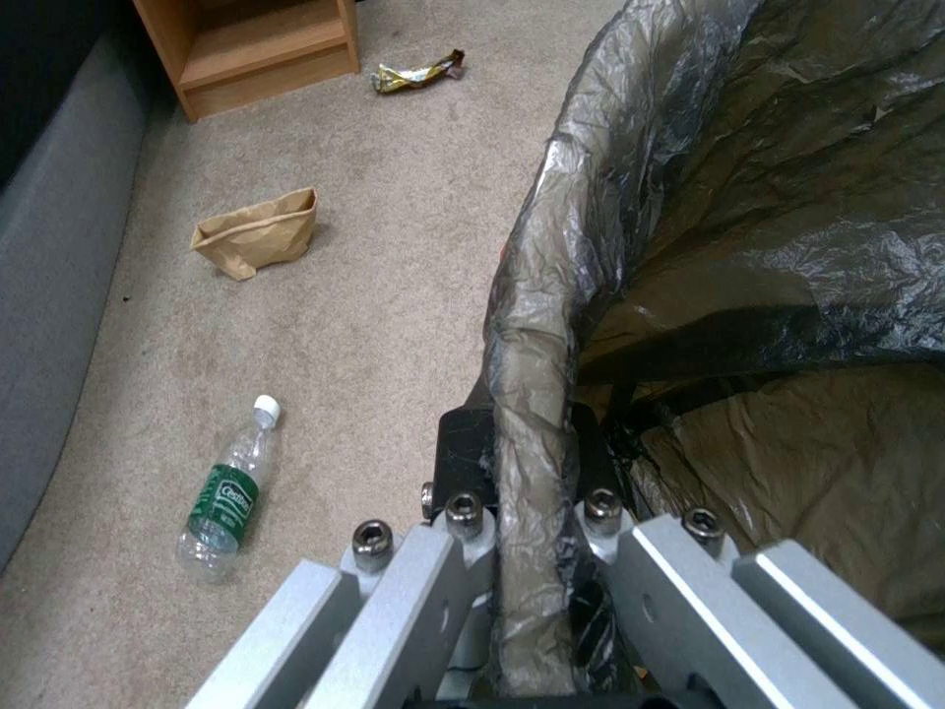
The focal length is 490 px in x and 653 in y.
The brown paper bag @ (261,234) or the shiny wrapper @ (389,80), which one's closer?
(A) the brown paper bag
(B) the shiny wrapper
A
